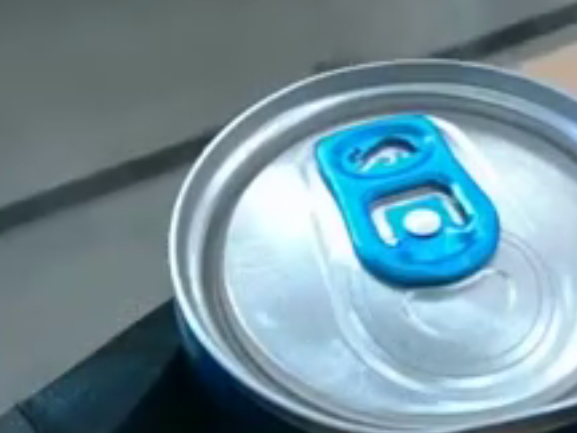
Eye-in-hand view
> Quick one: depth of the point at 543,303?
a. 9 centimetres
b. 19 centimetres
a
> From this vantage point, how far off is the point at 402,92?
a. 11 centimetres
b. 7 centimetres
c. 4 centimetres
a
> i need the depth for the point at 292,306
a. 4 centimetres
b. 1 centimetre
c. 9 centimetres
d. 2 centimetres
c
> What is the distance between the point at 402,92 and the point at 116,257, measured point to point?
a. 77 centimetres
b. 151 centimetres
b
